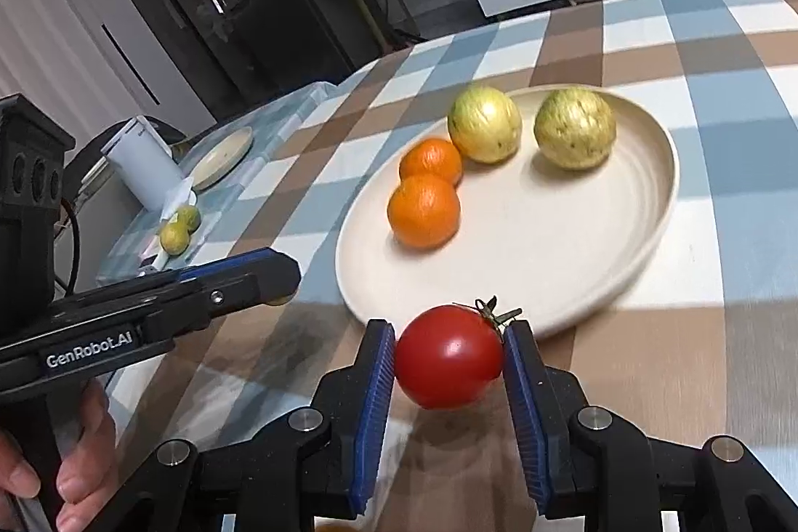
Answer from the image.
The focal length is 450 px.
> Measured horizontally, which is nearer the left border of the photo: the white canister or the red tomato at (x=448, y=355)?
the white canister
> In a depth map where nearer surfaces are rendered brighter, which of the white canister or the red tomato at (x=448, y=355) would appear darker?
the white canister
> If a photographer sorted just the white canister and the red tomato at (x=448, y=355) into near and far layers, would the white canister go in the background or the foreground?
the background
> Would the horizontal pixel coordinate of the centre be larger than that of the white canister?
yes
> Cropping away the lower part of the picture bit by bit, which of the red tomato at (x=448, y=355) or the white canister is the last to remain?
the white canister
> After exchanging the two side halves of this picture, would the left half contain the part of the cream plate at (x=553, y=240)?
yes
